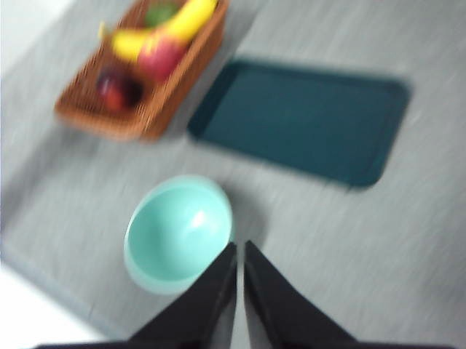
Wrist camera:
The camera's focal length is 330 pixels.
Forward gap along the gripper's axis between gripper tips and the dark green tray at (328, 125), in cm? Around 30 cm forward.
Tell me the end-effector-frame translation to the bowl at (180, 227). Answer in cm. The gripper should go 7 cm left, 12 cm down and 23 cm forward.
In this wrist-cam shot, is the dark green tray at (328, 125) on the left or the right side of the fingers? It's right for the dark green tray at (328, 125).
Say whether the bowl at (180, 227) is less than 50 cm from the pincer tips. yep
